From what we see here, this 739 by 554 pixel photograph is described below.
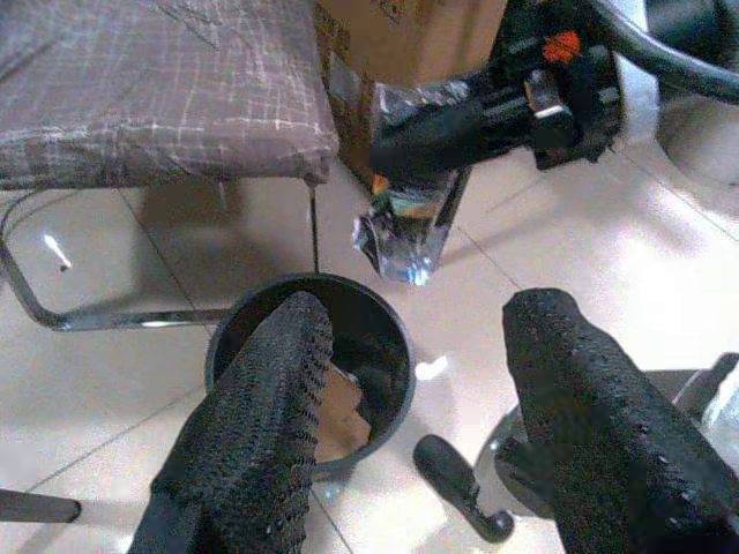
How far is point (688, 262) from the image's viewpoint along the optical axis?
0.995 meters

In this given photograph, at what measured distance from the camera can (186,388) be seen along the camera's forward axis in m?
0.751

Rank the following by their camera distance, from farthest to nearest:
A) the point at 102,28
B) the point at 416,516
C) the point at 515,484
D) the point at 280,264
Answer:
the point at 280,264
the point at 416,516
the point at 102,28
the point at 515,484

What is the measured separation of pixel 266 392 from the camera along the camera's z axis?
0.224 ft

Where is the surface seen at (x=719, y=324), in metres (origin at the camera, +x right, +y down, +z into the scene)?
(0.686, 0.096, 0.922)

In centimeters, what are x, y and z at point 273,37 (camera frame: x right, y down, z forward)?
(-12.0, -28.8, 56.4)

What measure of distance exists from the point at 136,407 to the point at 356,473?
0.354 metres

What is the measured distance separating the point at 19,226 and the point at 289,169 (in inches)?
25.55

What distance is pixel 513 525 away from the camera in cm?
67.6

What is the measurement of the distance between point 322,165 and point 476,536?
0.576 m

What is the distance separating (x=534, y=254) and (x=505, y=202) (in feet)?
0.457

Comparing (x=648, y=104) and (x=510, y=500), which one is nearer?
(x=648, y=104)

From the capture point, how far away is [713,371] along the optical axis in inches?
10.71

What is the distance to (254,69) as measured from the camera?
530 millimetres

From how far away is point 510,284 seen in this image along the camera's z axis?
36.07 inches

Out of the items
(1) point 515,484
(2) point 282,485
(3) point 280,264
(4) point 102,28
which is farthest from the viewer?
(3) point 280,264

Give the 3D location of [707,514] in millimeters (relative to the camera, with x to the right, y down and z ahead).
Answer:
(38, 27, 53)

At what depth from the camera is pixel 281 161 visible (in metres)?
0.511

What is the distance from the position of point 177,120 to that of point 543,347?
0.488m

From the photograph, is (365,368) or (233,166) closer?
(233,166)

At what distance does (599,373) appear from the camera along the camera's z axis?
0.070 meters

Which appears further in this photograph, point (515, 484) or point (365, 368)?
point (365, 368)
